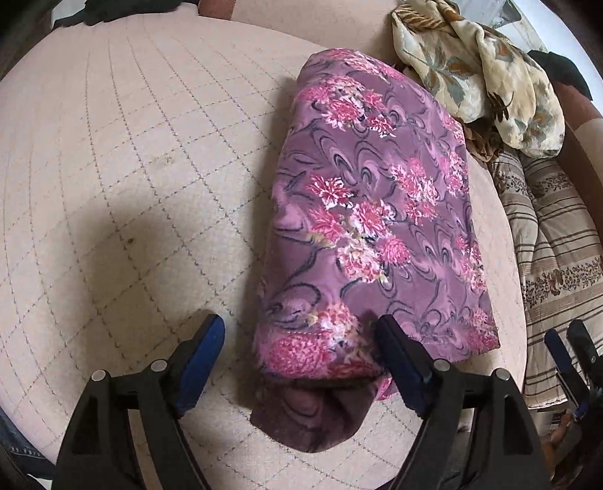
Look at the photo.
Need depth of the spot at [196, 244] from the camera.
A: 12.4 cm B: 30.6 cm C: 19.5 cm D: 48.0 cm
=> A
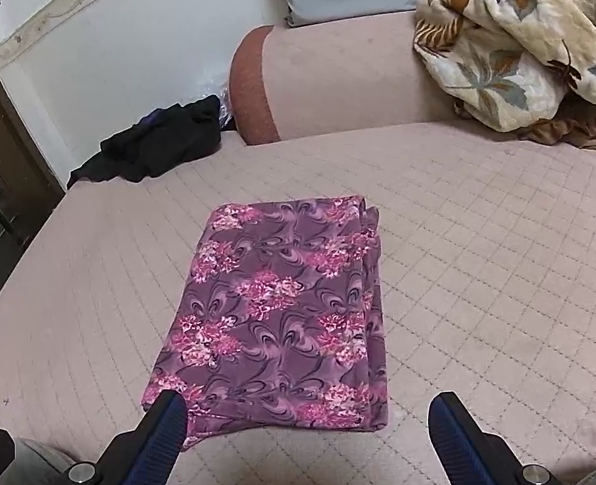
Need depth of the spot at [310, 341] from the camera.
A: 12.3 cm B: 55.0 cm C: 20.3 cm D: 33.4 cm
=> D
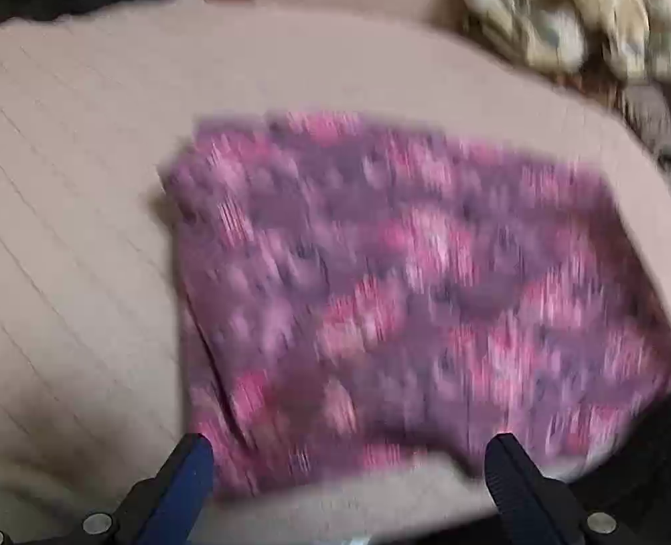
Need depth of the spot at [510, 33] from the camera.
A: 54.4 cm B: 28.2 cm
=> A
